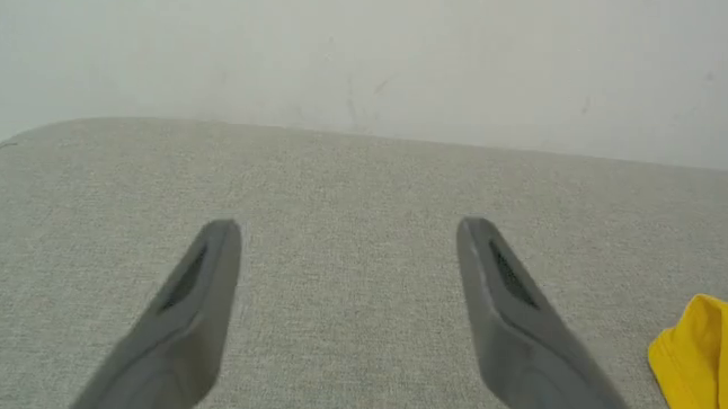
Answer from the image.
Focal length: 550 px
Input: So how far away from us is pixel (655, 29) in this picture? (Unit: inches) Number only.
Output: 22.3
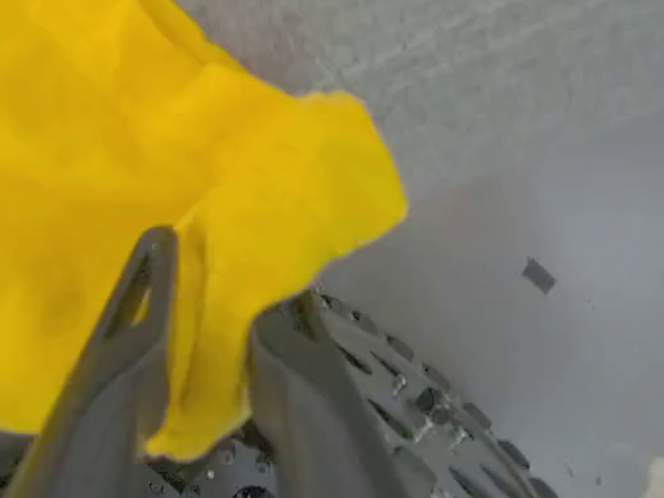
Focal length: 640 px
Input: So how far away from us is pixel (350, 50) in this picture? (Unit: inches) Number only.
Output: 4.2
